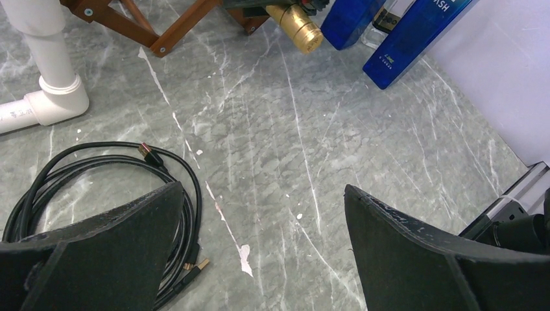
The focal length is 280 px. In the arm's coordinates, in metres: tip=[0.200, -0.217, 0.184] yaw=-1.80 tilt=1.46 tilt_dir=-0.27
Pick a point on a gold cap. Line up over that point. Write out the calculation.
Gold cap: pixel (289, 15)
Where the gripper would land: (209, 257)
Error right in the image ≈ 0.028 m
Error up in the image ≈ 0.206 m
Image right, in the arm's axes = (cos(yaw), sin(yaw)) = (cos(-1.80), sin(-1.80)) = (-0.227, -0.974)
Image up, in the arm's axes = (-sin(yaw), cos(yaw)) = (0.974, -0.227)
Move = error right * image right + error up * image up = 0.028 * (-0.227, -0.974) + 0.206 * (0.974, -0.227) = (0.194, -0.074) m
Goal = tip + move = (0.200, -0.217) + (0.194, -0.074) = (0.394, -0.291) m
Distance to move = sqrt(0.194^2 + (-0.074)^2) = 0.208 m
Lined up to begin with (within 0.02 m)? 0.208 >= 0.02, so no
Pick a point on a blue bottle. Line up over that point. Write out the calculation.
Blue bottle: pixel (430, 15)
Where the gripper would land: (209, 257)
Error right in the image ≈ 0.254 m
Error up in the image ≈ 0.333 m
Image right, in the arm's axes = (cos(yaw), sin(yaw)) = (cos(-1.80), sin(-1.80)) = (-0.227, -0.974)
Image up, in the arm's axes = (-sin(yaw), cos(yaw)) = (0.974, -0.227)
Move = error right * image right + error up * image up = 0.254 * (-0.227, -0.974) + 0.333 * (0.974, -0.227) = (0.267, -0.323) m
Goal = tip + move = (0.200, -0.217) + (0.267, -0.323) = (0.467, -0.540) m
Distance to move = sqrt(0.267^2 + (-0.323)^2) = 0.419 m
Lined up to begin with (within 0.02 m)? 0.419 >= 0.02, so no
